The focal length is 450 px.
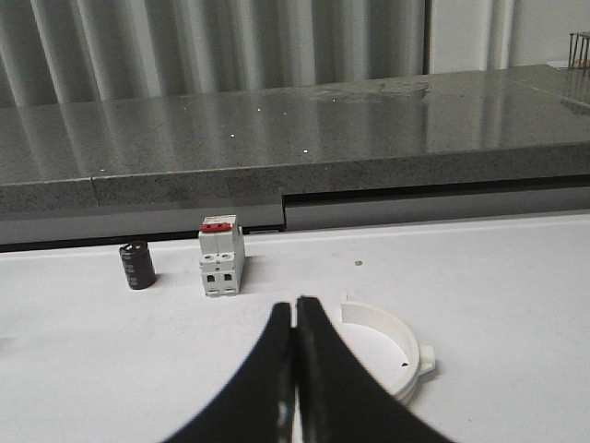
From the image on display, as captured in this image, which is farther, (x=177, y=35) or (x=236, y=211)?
(x=177, y=35)

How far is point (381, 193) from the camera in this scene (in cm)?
59.4

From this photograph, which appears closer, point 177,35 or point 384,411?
point 384,411

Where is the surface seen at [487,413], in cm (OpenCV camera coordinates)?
(13.6, 14.0, 31.8)

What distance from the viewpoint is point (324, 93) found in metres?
0.958

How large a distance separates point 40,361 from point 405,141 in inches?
18.69

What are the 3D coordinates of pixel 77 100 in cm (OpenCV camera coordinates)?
(-52.1, -26.9, 111.4)

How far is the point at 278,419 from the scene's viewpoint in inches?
2.61

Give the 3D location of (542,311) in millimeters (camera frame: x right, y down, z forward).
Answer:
(226, 91, 413)

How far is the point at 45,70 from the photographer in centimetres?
109.3

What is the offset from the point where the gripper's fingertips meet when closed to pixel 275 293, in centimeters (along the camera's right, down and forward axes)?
(-2.1, 5.5, 35.7)

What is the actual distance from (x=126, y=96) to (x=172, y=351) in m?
0.871

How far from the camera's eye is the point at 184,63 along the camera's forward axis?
42.70 inches

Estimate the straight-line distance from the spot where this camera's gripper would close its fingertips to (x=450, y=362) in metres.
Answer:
0.292

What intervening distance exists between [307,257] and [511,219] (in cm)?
26.8

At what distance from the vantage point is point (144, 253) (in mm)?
494

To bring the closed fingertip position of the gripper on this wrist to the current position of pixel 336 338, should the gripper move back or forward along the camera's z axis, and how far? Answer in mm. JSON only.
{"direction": "back", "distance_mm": 24}

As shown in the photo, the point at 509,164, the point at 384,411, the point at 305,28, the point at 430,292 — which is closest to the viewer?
the point at 384,411

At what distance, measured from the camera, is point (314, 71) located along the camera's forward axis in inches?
41.41

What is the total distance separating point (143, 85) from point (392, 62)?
0.595m

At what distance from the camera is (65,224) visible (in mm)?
602

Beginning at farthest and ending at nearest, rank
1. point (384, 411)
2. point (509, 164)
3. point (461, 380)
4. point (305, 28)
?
point (305, 28) > point (509, 164) > point (461, 380) > point (384, 411)

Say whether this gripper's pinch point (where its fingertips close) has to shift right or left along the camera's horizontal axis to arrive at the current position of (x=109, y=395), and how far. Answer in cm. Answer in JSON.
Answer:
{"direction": "left", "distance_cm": 14.8}

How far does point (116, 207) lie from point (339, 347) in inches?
21.40

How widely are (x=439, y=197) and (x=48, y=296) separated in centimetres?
47.6

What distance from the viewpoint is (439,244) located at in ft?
1.763

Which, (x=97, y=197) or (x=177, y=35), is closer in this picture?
(x=97, y=197)
